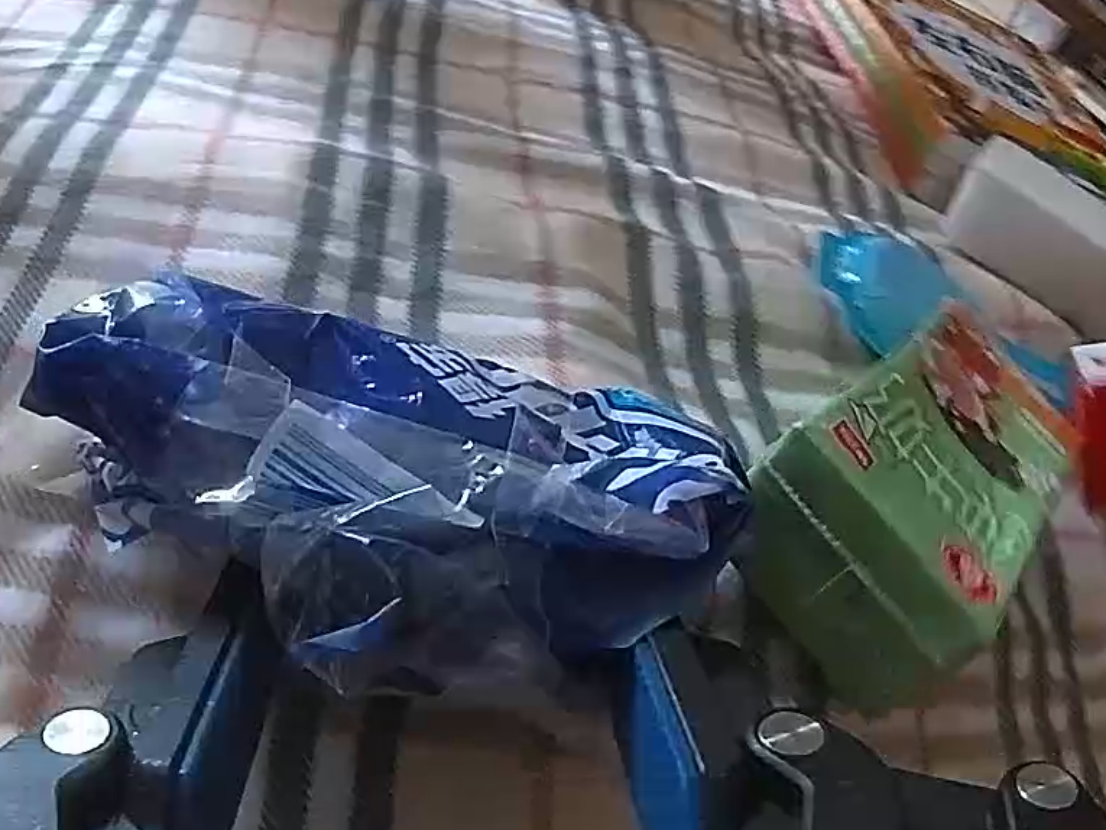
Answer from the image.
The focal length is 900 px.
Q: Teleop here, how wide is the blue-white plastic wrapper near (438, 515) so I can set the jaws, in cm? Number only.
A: 4.3
